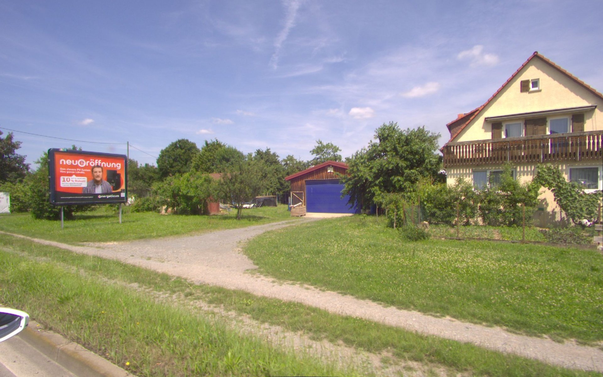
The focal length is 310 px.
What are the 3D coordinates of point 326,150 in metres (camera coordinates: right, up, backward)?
(5.05, 8.66, -64.10)

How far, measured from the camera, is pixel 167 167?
60.1 meters

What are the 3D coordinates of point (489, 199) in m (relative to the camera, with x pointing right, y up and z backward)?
(9.25, -0.25, -15.18)

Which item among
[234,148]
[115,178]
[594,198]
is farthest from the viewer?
[234,148]

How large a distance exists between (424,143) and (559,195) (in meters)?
9.01

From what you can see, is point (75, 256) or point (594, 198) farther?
point (594, 198)

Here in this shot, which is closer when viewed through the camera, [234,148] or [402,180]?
[402,180]

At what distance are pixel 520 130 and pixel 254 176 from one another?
54.9 feet

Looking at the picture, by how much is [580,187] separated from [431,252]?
11.2 meters

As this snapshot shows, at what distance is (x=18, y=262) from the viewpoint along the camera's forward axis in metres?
6.51

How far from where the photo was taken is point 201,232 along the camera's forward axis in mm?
16199

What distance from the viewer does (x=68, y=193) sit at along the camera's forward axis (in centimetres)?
1635

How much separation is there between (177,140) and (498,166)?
198ft

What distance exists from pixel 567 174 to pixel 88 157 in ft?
82.5

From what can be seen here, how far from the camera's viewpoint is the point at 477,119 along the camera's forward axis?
18.9m

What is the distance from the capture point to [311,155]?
6305 cm

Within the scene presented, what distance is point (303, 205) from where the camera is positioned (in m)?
28.8

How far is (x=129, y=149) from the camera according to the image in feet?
196

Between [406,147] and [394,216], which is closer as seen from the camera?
[394,216]

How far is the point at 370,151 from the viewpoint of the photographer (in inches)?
931

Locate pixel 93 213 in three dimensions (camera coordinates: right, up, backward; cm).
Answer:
(-1763, -157, -2609)

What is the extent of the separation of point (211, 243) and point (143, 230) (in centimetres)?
532

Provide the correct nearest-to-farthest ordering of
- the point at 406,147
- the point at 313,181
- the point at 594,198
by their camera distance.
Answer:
the point at 594,198
the point at 406,147
the point at 313,181
